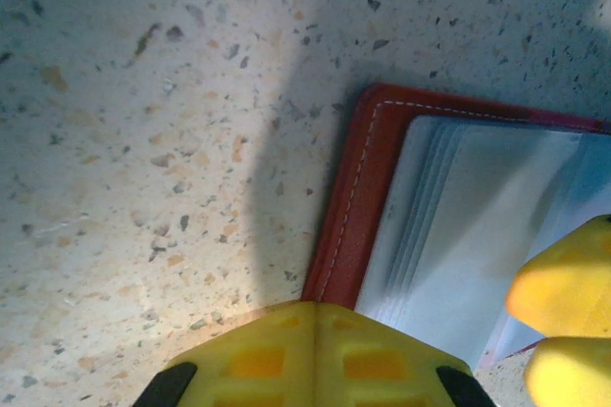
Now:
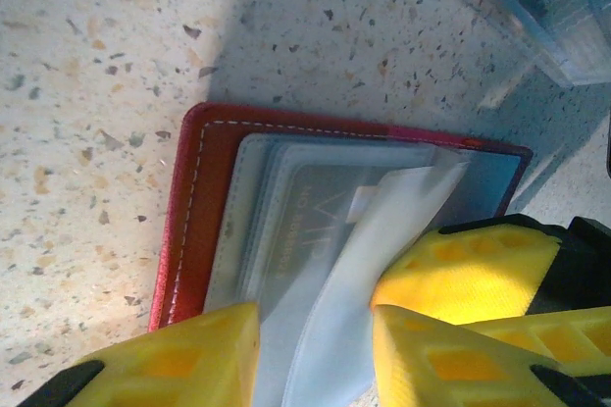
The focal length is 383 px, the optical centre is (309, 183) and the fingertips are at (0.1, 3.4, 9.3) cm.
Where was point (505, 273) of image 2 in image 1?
out of view
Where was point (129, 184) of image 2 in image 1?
[304, 156]
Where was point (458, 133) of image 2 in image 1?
[586, 117]
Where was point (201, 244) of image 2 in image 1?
[362, 224]
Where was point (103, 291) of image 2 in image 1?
[269, 264]
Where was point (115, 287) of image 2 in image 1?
[278, 261]
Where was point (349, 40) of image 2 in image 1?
[501, 14]
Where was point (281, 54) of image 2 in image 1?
[442, 28]
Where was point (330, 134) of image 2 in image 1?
[481, 117]
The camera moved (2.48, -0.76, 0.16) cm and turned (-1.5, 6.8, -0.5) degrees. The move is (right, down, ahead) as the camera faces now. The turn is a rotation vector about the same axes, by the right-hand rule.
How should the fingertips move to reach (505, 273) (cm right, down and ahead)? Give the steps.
In image 1: out of view, so can't triangulate
Depth ≈ 12.6 cm
Right of the camera = (x − centre x) × depth / focal length = (505 − 309) × 12.6 / 383 = 6.4 cm
Down from the camera = (y − centre y) × depth / focal length = (273 − 183) × 12.6 / 383 = 3.0 cm
From the fingertips = (right, down, depth) − fingertips = (6.4, 3.0, 12.6) − (0.1, 3.4, 9.3) = (6.3, -0.4, 3.3) cm
Would closing now pinch that exact spot? no
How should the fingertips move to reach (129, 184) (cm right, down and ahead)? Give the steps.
In image 1: (304, 156)
Lens distortion: small
Corrected for the turn = (304, 156) rotated by (1.5, -6.8, 0.5) degrees = (258, 145)
Disparity in x = 258 − 129 = 129 px
Pixels from centre = 258 − 309 = -51 px
Depth = (focal length × move right − pixels from centre × move ahead) / disparity = (383 × 2.48 − (-51) × 0.16) / 129 = (949.84 − (-8.16)) / 129 = 958 / 129 = 7.4 cm
Right of the camera = (x − centre x) × depth / focal length = (129 − 309) × 7.4 / 383 = -3.5 cm
Down from the camera = (y − centre y) × depth / focal length = (184 − 183) × 7.4 / 383 = 0.0 cm
From the fingertips = (right, down, depth) − fingertips = (-3.5, 0.0, 7.4) − (0.1, 3.4, 9.3) = (-3.6, -3.4, -1.9) cm
Would closing now pinch that exact spot? no
